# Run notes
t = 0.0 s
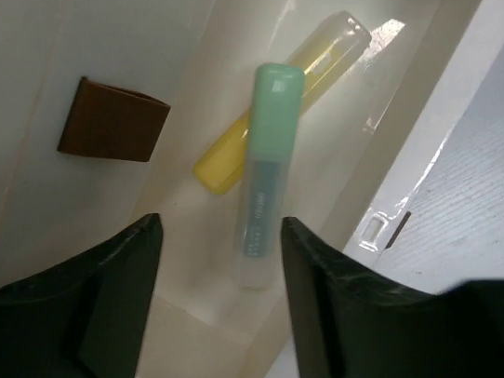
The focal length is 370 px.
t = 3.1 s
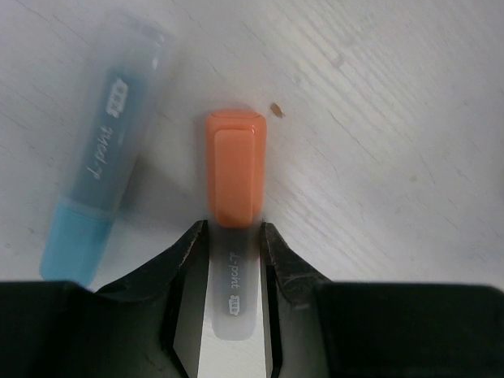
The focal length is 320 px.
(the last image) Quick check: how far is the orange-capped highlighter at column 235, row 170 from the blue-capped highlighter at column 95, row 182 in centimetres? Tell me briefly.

~5.4 cm

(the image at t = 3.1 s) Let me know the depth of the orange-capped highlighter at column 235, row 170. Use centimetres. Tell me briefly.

12.3 cm.

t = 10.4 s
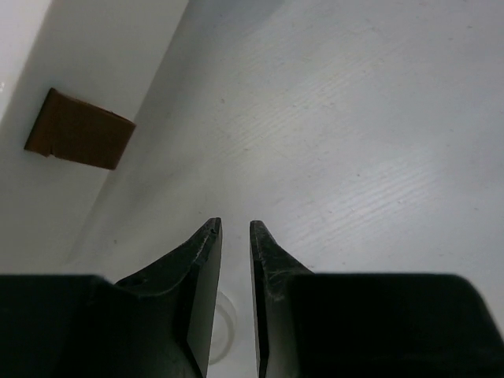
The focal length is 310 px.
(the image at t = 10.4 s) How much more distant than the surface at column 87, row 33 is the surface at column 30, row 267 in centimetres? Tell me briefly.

3.0 cm.

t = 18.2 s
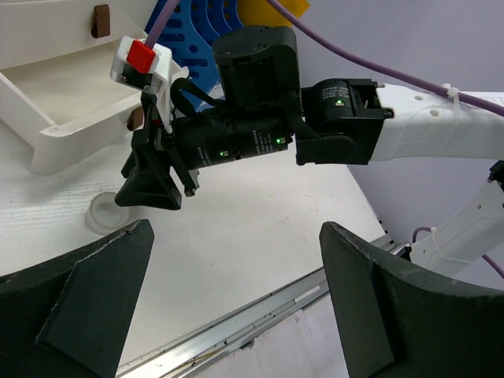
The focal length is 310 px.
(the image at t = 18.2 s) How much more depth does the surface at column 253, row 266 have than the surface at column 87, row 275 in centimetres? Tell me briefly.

38.6 cm, approximately.

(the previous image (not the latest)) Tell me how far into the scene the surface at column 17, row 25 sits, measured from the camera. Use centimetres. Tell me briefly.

That's 7.7 cm.

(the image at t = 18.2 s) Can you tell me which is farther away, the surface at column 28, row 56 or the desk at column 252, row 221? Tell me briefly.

The desk at column 252, row 221 is more distant.

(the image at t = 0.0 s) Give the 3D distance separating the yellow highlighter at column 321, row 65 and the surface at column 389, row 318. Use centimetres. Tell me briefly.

roughly 17.9 cm

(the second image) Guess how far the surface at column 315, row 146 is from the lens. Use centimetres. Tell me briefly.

It's roughly 13.6 cm from the lens.

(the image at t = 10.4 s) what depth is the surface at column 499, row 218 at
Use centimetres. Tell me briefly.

I'd estimate 21.5 cm.

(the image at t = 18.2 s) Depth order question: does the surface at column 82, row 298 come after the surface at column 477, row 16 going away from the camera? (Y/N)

N.

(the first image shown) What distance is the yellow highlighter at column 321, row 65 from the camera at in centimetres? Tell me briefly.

That's 20.3 cm.

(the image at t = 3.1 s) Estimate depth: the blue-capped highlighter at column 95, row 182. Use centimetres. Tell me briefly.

Roughly 12.1 cm.

